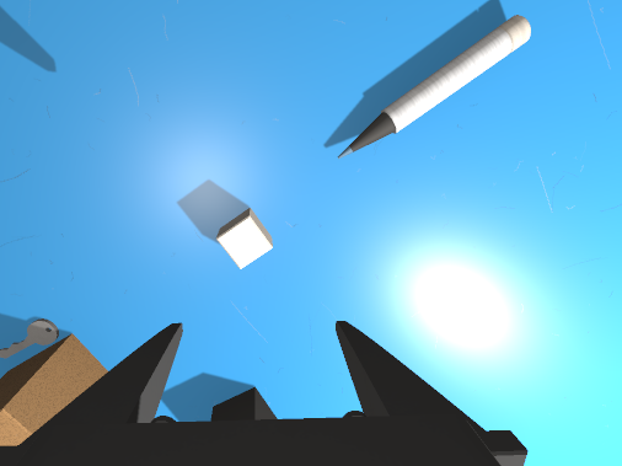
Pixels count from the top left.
The marker: how far above or below the gripper axis, as the wrist camera sees it, in centimeters? Round it. Tell me briefly.
Answer:
10 cm up in the wrist view.
Looking at the image, is the marker situated on the gripper's left or right? Tell me briefly.
Answer:
Going by the photo, right.
The box at (x=16, y=407) — left of the gripper or not?
Answer:
Yes
How much left-right adjustment before the fingers are lined up with the cube at (x=245, y=239), in centimeters? Round it. Tell me briefly.
Answer:
Maybe 1 cm left.
